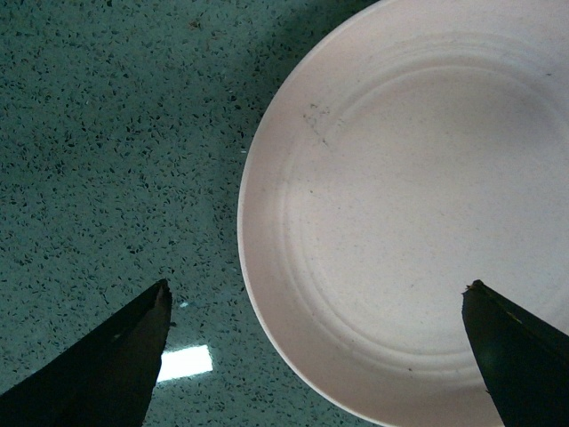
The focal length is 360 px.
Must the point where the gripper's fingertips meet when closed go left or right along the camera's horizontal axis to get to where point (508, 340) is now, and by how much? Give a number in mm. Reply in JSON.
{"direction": "right", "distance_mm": 44}

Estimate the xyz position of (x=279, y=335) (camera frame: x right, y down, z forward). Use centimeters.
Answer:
(-0.2, 5.8, 17.5)

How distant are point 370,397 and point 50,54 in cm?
24.5

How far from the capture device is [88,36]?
181 millimetres

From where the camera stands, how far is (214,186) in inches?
7.55

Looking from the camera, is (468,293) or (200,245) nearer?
(468,293)

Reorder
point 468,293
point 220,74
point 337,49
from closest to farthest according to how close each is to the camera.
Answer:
point 468,293 < point 337,49 < point 220,74

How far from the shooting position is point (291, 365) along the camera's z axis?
17.4 cm

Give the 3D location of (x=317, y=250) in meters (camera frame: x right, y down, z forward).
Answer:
(0.018, 0.017, 0.195)

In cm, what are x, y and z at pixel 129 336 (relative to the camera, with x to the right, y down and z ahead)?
(-3.4, 2.6, 7.7)

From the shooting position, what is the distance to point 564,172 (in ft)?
0.616

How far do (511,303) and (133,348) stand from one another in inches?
3.64

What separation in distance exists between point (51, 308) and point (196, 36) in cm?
16.9

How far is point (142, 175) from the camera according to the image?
0.624 ft

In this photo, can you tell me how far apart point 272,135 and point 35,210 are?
137 mm

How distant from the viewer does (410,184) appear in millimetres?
190

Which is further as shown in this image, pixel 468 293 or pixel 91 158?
pixel 91 158

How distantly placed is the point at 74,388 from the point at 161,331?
1.26 inches

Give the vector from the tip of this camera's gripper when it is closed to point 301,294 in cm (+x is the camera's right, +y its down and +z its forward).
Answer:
(0.1, 2.0, 9.3)

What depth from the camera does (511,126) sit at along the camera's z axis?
0.187 metres

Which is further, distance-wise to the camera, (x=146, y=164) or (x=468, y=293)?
(x=146, y=164)

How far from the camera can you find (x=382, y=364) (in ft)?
0.649

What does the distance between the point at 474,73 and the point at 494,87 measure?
13 mm

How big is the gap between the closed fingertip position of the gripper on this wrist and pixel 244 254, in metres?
0.070

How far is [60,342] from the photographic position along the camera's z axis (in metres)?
0.202

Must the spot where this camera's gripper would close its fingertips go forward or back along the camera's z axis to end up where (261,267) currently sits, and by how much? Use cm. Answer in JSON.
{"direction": "forward", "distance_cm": 7.7}

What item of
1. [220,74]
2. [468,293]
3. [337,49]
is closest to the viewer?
[468,293]
